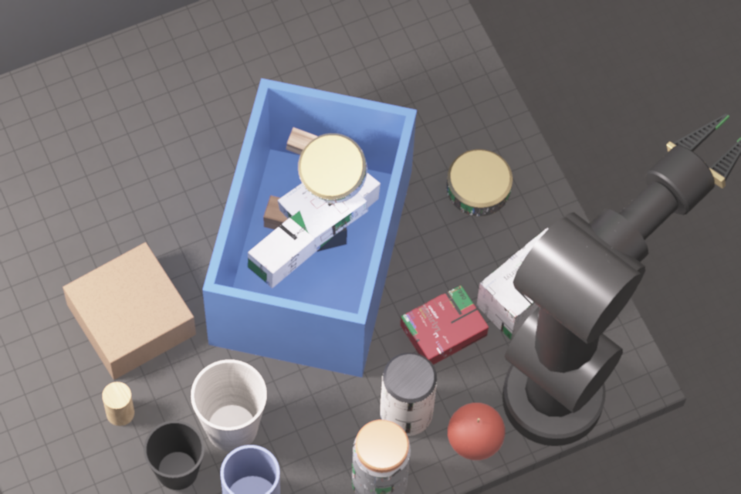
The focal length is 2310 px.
> How far from the camera would you say the jar seen at (x=380, y=459) is?
I'd estimate 2.74 m.
> Length of the straight line joining the cylinder seen at (x=118, y=404) and the jar seen at (x=380, y=459)?
Straight line: 0.34 m.
> what depth is the spot at pixel (x=547, y=337) at
2.66 m.
> Between the cup seen at (x=229, y=403) and the can seen at (x=408, y=392), what's the distance?
About 0.25 m.
> So how far is the spot at pixel (x=652, y=160) from the spot at pixel (x=547, y=337)?
Approximately 1.19 m.
> Estimate, in the real 3D scene, the distance from the spot at pixel (x=492, y=112) to the spot at pixel (x=279, y=192).
0.31 m or so.
> Depth reading at the cup seen at (x=229, y=403)?
It's about 2.90 m away.
> How much farther into the scene does the spot at pixel (x=652, y=160) lie than the can seen at (x=408, y=392)?
I'd say 1.01 m.
